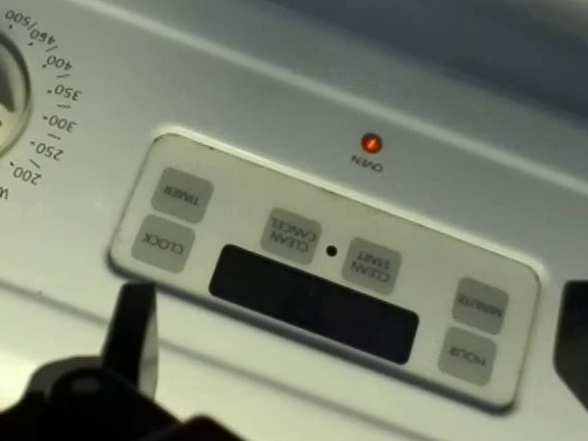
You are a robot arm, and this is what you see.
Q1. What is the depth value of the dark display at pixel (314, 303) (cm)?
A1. 25.4 centimeters

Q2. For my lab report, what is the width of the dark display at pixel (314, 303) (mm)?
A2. 19 millimeters

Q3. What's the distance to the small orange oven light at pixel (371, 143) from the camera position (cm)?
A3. 26.9 centimeters

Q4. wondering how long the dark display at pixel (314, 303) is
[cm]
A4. 7.1 centimeters

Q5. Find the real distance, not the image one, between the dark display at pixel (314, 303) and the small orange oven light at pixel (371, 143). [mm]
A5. 62 millimeters

